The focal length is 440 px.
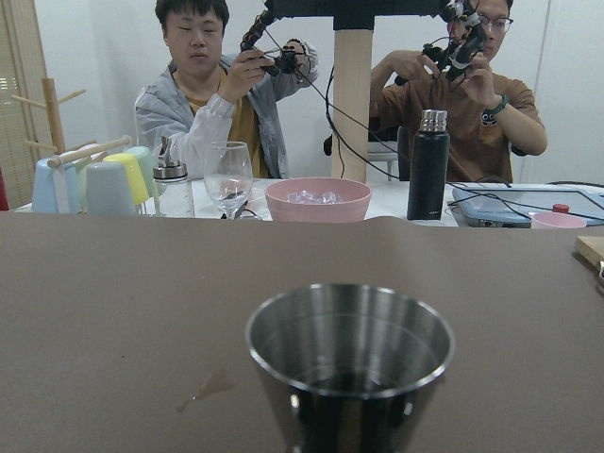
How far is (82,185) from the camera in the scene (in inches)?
29.29

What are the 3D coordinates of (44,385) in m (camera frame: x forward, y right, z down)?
(0.295, -0.174, 0.106)

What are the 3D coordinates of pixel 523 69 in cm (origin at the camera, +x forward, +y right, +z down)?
(225.8, 113.9, -82.4)

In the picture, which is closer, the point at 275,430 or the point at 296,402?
the point at 296,402

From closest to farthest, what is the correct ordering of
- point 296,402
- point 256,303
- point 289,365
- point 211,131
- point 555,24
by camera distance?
1. point 296,402
2. point 289,365
3. point 256,303
4. point 211,131
5. point 555,24

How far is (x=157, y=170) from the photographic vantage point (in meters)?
0.662

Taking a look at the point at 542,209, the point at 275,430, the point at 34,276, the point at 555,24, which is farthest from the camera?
the point at 555,24

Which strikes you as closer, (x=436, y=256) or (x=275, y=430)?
(x=275, y=430)

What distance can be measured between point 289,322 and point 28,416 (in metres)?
0.177

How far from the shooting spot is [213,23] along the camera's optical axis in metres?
1.174

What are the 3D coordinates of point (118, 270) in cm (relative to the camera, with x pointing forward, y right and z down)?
(46.5, -19.5, 4.4)

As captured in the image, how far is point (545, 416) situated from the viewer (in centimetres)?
26.8

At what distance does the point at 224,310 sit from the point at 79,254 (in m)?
0.226

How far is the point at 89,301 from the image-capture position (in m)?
0.402

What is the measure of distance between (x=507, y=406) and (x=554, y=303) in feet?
0.534

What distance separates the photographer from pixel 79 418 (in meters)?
0.268

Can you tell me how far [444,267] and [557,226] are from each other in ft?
1.160

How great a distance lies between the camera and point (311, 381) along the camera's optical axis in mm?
233

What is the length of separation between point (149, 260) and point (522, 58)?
2363 mm

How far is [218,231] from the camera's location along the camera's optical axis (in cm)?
57.5

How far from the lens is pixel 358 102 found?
1117mm

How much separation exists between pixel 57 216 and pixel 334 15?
789 millimetres
